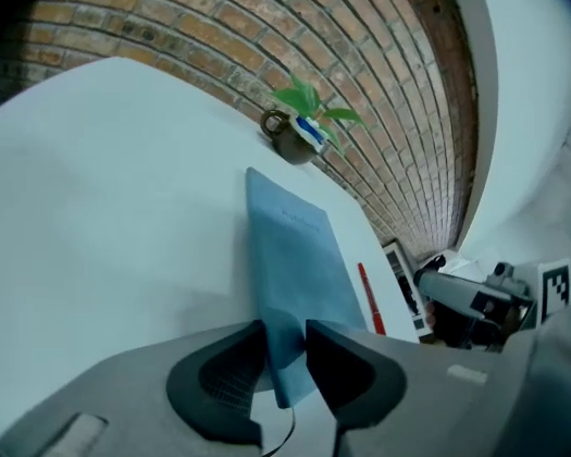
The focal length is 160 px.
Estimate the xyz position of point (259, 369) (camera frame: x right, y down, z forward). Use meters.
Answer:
(-0.020, 0.102, 0.095)

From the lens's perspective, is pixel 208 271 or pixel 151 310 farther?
pixel 208 271

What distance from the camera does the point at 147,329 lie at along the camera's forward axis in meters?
0.060

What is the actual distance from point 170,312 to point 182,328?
0.42 inches

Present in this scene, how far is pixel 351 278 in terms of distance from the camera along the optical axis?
0.238 meters

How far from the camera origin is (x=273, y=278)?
0.134 metres

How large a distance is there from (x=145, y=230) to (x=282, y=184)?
192mm

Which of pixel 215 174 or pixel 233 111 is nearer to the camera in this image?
pixel 215 174

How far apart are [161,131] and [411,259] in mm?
1789

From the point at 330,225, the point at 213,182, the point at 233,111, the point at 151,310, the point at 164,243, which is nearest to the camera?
the point at 151,310

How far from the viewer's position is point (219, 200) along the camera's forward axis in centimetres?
14.2

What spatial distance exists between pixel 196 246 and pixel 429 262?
3.014 metres

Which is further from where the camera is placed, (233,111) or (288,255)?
(233,111)

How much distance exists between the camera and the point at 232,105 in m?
0.376

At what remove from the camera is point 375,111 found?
0.430 meters

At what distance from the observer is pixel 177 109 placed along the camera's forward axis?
0.563 ft

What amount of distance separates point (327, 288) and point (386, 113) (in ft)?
1.960

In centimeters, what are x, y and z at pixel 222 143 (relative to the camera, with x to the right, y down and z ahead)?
(-8.3, -11.3, 19.9)

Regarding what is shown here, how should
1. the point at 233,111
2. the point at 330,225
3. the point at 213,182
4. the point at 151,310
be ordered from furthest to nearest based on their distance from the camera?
the point at 233,111 > the point at 330,225 > the point at 213,182 > the point at 151,310

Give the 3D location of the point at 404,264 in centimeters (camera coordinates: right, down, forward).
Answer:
(92.8, 27.4, 109.7)

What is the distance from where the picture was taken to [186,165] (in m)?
0.136

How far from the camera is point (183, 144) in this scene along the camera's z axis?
0.148 m

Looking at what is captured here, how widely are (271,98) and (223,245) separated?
0.445 m
